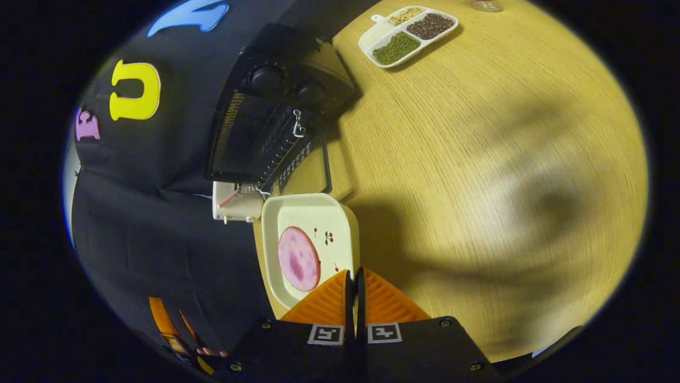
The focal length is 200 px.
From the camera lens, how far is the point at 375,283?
11.6 cm

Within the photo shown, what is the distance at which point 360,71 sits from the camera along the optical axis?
26.4 centimetres

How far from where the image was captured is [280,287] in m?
0.207

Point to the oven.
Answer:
(277, 106)

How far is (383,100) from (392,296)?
0.801 ft

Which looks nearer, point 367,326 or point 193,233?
point 367,326

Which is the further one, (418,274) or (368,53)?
(368,53)

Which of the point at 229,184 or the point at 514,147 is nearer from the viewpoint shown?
the point at 514,147

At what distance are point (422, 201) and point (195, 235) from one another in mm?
1050

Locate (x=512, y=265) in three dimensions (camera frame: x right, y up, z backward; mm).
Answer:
(142, -71, -103)

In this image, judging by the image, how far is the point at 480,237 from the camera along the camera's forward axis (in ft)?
0.436

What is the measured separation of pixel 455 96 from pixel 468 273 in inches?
7.70

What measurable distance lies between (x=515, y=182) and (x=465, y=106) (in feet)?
0.310

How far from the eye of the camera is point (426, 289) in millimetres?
165

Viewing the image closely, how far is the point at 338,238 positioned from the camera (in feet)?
0.519

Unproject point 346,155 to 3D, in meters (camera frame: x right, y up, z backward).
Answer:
(0.009, 0.058, -0.277)

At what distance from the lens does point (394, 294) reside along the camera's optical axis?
0.328 feet

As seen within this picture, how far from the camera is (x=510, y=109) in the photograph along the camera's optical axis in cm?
10.8
